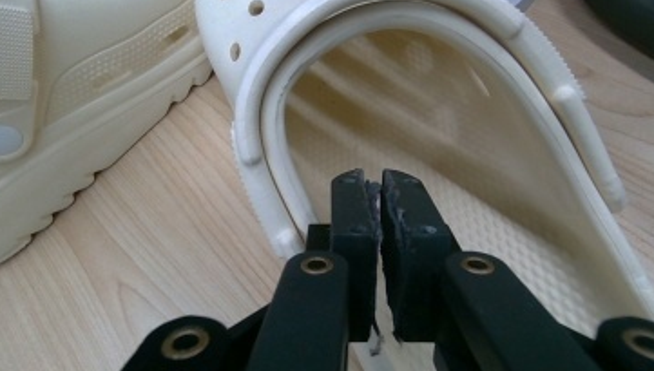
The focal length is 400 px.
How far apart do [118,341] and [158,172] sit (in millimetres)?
86

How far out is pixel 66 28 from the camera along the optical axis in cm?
17.2

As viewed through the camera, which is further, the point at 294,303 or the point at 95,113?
the point at 95,113

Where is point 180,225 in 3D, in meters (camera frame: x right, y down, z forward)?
(-0.074, 0.020, 0.202)

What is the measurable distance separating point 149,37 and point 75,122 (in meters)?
0.06

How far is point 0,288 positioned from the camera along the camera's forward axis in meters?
0.22

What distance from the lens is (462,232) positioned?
162 millimetres

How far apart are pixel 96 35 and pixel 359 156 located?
0.13 metres

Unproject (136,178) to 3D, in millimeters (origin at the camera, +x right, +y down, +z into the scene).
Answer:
(-105, -4, 221)

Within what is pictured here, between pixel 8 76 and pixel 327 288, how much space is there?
174 mm

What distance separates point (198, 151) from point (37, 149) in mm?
73

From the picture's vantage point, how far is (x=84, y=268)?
0.682ft

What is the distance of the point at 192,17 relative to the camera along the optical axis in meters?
0.20

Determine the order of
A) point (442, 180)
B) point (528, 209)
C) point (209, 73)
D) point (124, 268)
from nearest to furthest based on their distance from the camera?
point (528, 209) → point (442, 180) → point (124, 268) → point (209, 73)

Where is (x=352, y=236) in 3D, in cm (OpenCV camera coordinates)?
(0.5, 1.0, 7.7)

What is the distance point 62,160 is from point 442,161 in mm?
189

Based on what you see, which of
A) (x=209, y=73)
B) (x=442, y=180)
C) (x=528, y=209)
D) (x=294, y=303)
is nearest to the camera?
(x=294, y=303)

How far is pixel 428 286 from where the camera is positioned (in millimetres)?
75

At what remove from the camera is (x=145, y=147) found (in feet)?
0.74

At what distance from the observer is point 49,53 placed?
0.17 meters

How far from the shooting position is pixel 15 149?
0.18 meters

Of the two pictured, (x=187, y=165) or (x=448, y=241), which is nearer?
(x=448, y=241)

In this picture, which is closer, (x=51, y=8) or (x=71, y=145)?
(x=51, y=8)
